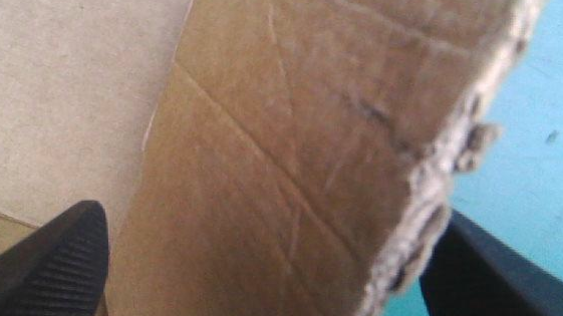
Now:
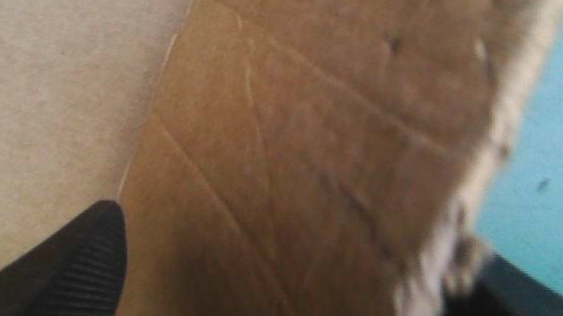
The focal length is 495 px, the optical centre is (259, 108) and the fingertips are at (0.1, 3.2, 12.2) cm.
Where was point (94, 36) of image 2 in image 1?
out of view
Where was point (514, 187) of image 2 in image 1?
[523, 139]
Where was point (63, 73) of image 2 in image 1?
[83, 27]
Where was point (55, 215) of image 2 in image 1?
[78, 167]
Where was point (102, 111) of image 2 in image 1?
[122, 65]
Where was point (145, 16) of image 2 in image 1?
out of view
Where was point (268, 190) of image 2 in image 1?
[291, 116]
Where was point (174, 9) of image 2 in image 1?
out of view
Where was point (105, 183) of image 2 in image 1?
[127, 134]
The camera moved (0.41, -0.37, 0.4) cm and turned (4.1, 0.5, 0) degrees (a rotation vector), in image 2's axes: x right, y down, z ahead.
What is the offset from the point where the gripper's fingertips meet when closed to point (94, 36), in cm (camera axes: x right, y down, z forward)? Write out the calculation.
In image 1: out of view, so can't triangulate
Depth ≈ 16.5 cm
Right of the camera = (x − centre x) × depth / focal length = (94 − 259) × 16.5 / 495 = -5.5 cm
Down from the camera = (y − centre y) × depth / focal length = (36 − 108) × 16.5 / 495 = -2.4 cm
Offset = (right, down, depth) − fingertips = (-5.5, -2.4, 16.5) − (0.1, 3.2, 12.2) = (-5.6, -5.6, 4.3) cm
Between the fingers? no
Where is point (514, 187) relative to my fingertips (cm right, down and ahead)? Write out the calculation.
In image 1: (523, 139)
Lens distortion: small
With the camera's turn undone = (523, 139) rotated by (-4.1, -0.5, 0) degrees = (519, 175)
Disparity in y = 175 − 187 = -12 px
Pixels from centre = 175 − 108 = 67 px
Depth = (focal length × move down − pixels from centre × move ahead) / disparity = (495 × (-0.37) − 67 × 0.4) / (-12) = (-183.15 − 26.8) / (-12) = -209.95 / (-12) = 17.5 cm
Right of the camera = (x − centre x) × depth / focal length = (514 − 259) × 17.5 / 495 = 9.0 cm
Down from the camera = (y − centre y) × depth / focal length = (187 − 108) × 17.5 / 495 = 2.8 cm
Offset = (right, down, depth) − fingertips = (9.0, 2.8, 17.5) − (0.1, 3.2, 12.2) = (8.9, -0.4, 5.3) cm
Between the fingers? no
